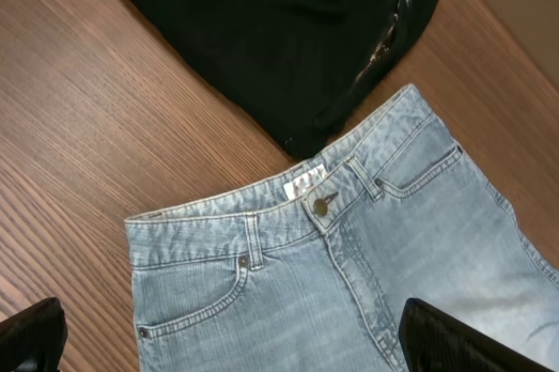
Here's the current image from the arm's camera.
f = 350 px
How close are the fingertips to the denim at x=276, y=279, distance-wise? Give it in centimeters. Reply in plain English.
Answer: Straight-line range from the fingertips to the denim at x=276, y=279: 24.5 cm.
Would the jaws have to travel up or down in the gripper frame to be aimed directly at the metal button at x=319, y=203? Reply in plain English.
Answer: In the tool frame, the vertical direction toward the metal button at x=319, y=203 is down.
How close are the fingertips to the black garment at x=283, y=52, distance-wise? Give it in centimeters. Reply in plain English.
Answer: Straight-line range from the fingertips to the black garment at x=283, y=52: 27.6 cm.
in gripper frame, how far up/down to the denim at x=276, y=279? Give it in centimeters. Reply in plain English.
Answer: In the end effector's frame, the vertical correction needed to align with the denim at x=276, y=279 is 14.8 cm down.
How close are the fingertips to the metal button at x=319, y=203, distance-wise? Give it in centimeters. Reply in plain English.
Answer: Straight-line range from the fingertips to the metal button at x=319, y=203: 26.3 cm.
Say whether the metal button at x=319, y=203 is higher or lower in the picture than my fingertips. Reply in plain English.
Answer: The metal button at x=319, y=203 is higher in the picture.
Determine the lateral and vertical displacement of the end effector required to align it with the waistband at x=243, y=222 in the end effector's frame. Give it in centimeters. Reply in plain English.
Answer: The in-plane displacement from the gripper axis to the waistband at x=243, y=222 amounts to 0.8 cm right and 9.7 cm down.
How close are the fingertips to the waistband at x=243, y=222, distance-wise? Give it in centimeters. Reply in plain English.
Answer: Straight-line range from the fingertips to the waistband at x=243, y=222: 23.3 cm.
